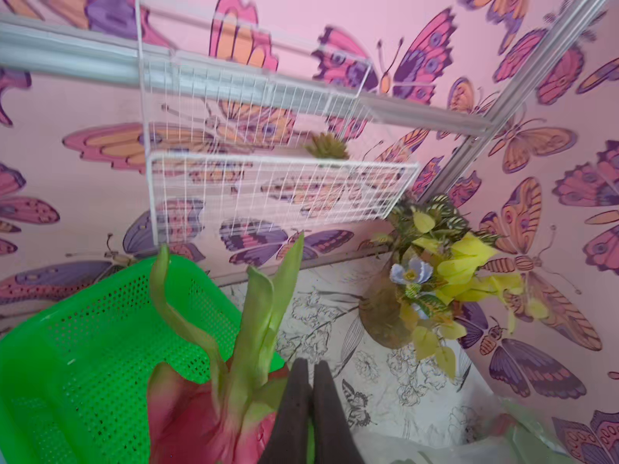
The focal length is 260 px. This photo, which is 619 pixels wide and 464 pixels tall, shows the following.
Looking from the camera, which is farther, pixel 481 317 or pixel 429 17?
pixel 481 317

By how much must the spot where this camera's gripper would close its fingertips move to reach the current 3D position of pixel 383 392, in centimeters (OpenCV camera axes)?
(15.1, 25.7, 43.8)

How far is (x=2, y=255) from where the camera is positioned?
1.152 feet

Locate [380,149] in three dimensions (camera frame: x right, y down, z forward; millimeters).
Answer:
(145, -160, 531)

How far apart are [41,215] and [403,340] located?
2.128 ft

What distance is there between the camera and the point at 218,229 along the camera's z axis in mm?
492

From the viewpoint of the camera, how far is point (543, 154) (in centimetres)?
52.8

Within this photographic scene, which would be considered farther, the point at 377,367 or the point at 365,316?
the point at 365,316

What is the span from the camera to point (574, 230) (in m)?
0.499

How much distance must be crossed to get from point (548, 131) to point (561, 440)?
605 mm

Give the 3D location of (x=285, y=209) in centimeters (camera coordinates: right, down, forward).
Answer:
(-4.9, -4.4, 53.8)

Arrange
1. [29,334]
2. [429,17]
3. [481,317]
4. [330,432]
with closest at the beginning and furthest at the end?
[330,432], [29,334], [429,17], [481,317]

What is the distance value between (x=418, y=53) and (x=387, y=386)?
0.583 meters

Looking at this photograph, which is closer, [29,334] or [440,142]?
[29,334]

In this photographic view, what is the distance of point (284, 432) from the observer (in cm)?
6.3

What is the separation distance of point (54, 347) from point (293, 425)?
1.565ft

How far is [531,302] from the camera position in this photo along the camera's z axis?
0.456 m

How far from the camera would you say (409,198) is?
587 mm

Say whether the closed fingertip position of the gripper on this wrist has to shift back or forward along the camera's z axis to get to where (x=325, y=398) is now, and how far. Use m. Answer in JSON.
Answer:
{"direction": "back", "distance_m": 0.020}

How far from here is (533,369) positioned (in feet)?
1.908

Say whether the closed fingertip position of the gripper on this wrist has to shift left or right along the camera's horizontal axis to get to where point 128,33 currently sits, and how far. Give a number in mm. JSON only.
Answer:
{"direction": "left", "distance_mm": 179}

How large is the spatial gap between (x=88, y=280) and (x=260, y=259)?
0.310 metres

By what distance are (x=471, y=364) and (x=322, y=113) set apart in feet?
2.201

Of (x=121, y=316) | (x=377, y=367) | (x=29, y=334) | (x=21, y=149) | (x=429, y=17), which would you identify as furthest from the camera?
(x=377, y=367)

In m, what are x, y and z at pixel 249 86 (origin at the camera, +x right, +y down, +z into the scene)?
(-0.069, -0.157, 0.297)

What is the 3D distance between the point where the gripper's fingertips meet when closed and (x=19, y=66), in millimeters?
323

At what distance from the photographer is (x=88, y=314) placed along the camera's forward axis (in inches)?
15.30
